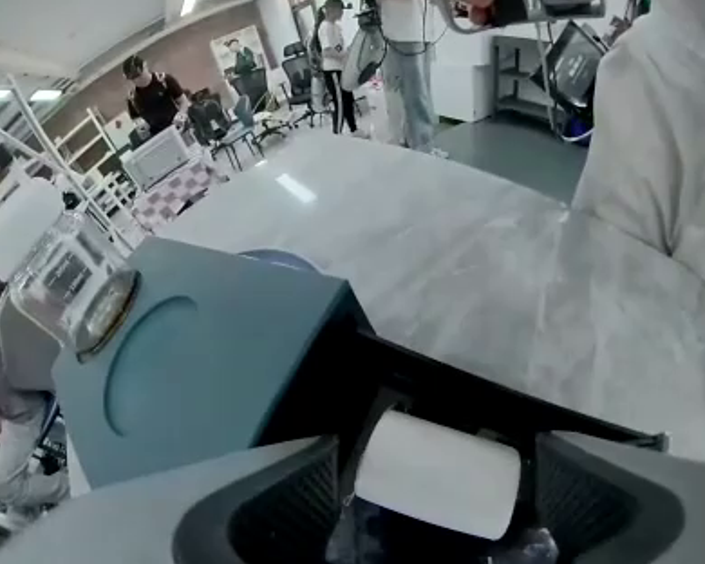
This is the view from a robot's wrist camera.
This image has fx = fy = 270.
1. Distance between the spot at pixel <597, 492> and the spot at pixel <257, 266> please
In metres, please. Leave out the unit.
0.169
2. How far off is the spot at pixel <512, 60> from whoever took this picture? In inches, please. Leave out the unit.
76.7
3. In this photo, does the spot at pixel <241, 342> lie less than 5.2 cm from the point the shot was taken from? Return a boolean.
false
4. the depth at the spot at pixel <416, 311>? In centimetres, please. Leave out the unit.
23.3
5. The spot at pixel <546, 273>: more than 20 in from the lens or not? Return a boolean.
false
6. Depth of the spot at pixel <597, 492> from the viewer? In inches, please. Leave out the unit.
1.4
